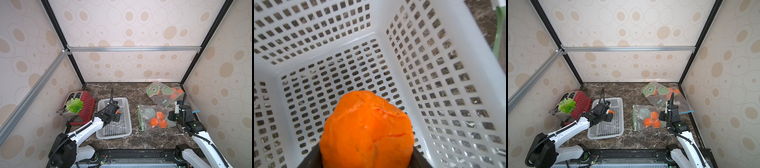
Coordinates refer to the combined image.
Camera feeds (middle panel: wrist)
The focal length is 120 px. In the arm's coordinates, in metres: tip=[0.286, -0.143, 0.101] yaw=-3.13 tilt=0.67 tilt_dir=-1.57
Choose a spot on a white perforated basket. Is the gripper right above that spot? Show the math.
White perforated basket: at (379, 4)
Where the gripper would land: (364, 147)
Offset right in the picture ≈ 0.020 m
Offset up in the picture ≈ 0.148 m
Picture right, in the arm's axes = (cos(yaw), sin(yaw)) = (cos(-3.13), sin(-3.13)) = (-1.000, -0.012)
Picture up, in the arm's axes = (-sin(yaw), cos(yaw)) = (0.012, -1.000)
Move = offset right × picture right + offset up × picture up = 0.020 × (-1.000, -0.012) + 0.148 × (0.012, -1.000) = (-0.018, -0.148) m
Target = tip + move = (0.286, -0.143) + (-0.018, -0.148) = (0.268, -0.291) m
Distance to move = √((-0.018)² + (-0.148)²) = 0.149 m
Lined up (within 0.02 m)? 0.149 ≥ 0.02, so no
